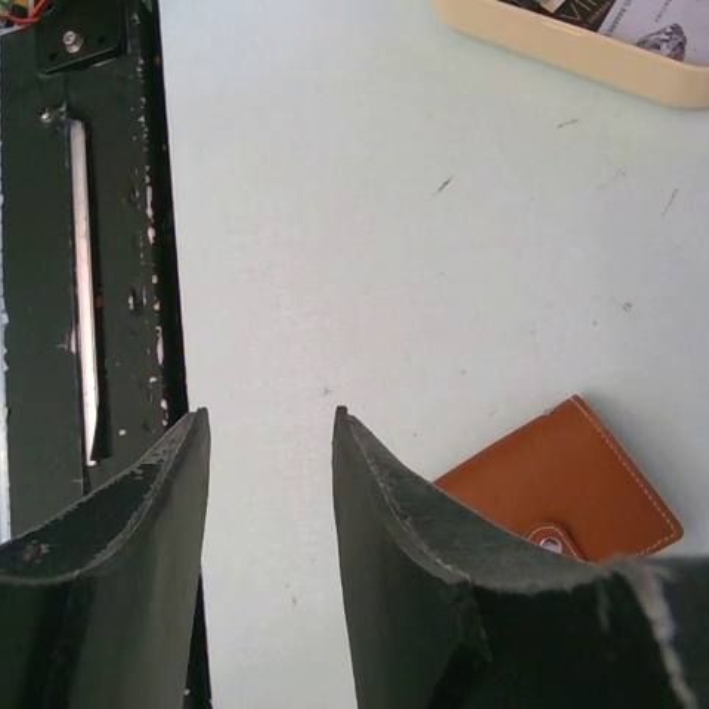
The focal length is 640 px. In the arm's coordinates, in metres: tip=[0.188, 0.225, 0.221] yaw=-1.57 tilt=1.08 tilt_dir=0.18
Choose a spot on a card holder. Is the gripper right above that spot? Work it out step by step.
Card holder: at (554, 480)
Spot straight below the gripper: (390, 445)
Offset right in the image ≈ 0.080 m
Offset up in the image ≈ -0.017 m
Image right, in the arm's axes = (cos(yaw), sin(yaw)) = (cos(-1.57), sin(-1.57)) = (0.001, -1.000)
Image up, in the arm's axes = (-sin(yaw), cos(yaw)) = (1.000, 0.001)
Move = offset right × image right + offset up × image up = 0.080 × (0.001, -1.000) + (-0.017) × (1.000, 0.001) = (-0.017, -0.080) m
New position = tip + move = (0.188, 0.225) + (-0.017, -0.080) = (0.171, 0.145) m
Distance to move = √((-0.017)² + (-0.080)²) = 0.082 m
Lined up (within 0.02 m)? 0.082 ≥ 0.02, so no
